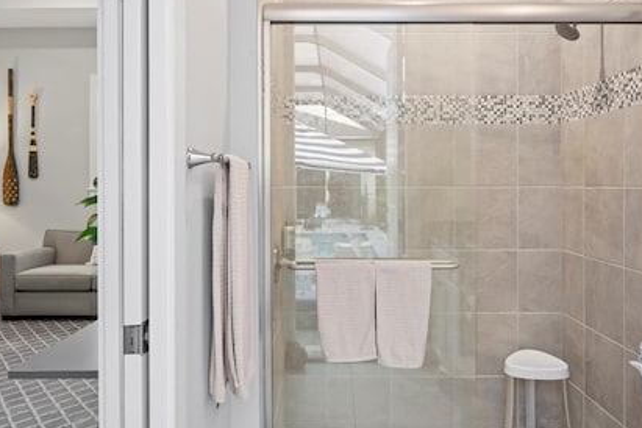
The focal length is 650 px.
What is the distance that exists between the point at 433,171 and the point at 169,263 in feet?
3.95

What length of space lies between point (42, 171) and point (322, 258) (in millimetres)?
1481

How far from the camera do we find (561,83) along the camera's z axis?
8.73 feet

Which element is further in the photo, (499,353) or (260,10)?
(499,353)

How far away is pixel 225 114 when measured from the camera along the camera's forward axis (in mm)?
2155

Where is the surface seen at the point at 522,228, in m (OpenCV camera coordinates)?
(0.85, 0.06, 2.71)

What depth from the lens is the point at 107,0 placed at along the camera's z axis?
1.27m

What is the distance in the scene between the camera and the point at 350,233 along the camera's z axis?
2313 millimetres

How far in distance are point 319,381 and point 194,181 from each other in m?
1.04

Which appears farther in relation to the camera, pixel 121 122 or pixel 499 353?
pixel 499 353

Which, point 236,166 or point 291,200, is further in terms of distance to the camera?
point 291,200

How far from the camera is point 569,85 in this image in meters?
2.68

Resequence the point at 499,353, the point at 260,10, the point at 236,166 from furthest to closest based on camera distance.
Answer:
1. the point at 499,353
2. the point at 260,10
3. the point at 236,166

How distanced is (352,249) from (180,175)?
986mm

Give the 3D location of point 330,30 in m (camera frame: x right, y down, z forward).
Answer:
(0.03, -0.66, 2.29)

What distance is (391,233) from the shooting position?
230cm

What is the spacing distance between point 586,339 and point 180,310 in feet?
6.31

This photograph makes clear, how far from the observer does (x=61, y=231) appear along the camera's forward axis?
40.6 inches

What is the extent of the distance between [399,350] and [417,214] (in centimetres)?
49

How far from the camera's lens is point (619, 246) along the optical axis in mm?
2525

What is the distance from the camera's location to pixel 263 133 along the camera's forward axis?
2.30 m

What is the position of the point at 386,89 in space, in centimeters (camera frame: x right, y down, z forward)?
(23, -44, 229)

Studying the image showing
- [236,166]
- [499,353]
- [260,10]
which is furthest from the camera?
[499,353]
